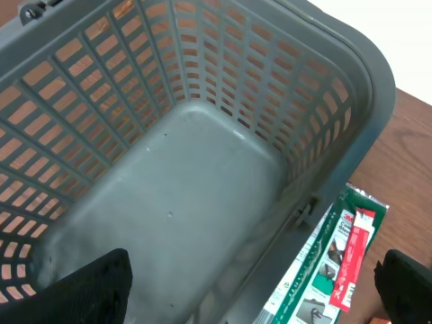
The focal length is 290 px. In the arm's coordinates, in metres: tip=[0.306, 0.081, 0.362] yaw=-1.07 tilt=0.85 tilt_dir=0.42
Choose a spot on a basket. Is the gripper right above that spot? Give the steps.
Basket: pixel (358, 81)
Where the gripper would land: (228, 277)
Offset right in the image ≈ 0.105 m
Offset up in the image ≈ 0.163 m
Image right, in the arm's axes = (cos(yaw), sin(yaw)) = (cos(-1.07), sin(-1.07)) = (0.480, -0.877)
Image up, in the arm's axes = (-sin(yaw), cos(yaw)) = (0.877, 0.480)
Move = offset right × image right + offset up × image up = 0.105 × (0.480, -0.877) + 0.163 × (0.877, 0.480) = (0.193, -0.014) m
Target = tip + move = (0.306, 0.081) + (0.193, -0.014) = (0.499, 0.067) m
Length of the move = √(0.193² + (-0.014)²) = 0.194 m
Lined up (within 0.02 m)? 0.194 ≥ 0.02, so no
